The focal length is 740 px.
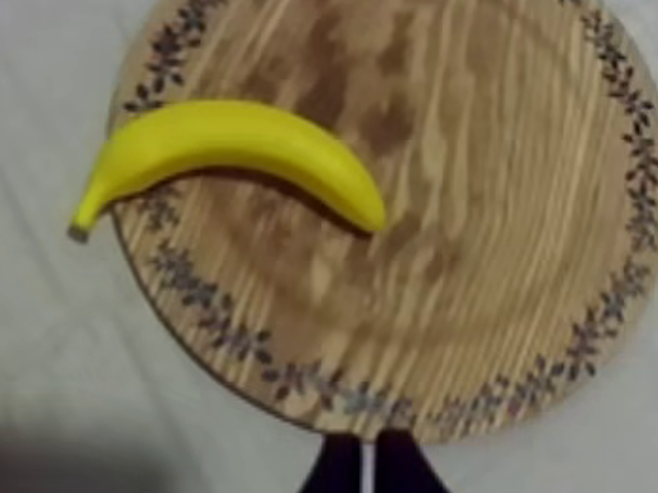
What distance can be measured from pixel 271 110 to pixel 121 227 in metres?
0.089

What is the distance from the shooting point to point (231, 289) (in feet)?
1.093

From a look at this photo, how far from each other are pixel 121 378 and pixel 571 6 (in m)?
0.298

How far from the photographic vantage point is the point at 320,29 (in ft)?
1.161

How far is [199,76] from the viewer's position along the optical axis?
13.54 inches

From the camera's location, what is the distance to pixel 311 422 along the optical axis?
327mm

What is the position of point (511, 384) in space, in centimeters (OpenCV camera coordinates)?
(8.6, 6.5, 33.6)

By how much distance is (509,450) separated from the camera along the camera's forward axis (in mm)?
349

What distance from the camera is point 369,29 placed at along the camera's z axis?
35.6 cm

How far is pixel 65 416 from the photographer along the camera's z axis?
0.329m

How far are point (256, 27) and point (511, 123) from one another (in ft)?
0.446

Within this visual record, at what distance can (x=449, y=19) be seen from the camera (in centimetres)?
36.0

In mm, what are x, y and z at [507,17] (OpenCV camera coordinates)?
(92, -120, 361)

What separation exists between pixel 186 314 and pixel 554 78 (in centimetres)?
21.9

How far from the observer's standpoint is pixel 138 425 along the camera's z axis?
33.0 centimetres

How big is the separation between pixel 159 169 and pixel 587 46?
226 millimetres

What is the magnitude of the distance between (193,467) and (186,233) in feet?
0.359

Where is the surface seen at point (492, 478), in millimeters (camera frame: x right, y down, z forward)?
(81, 116, 346)
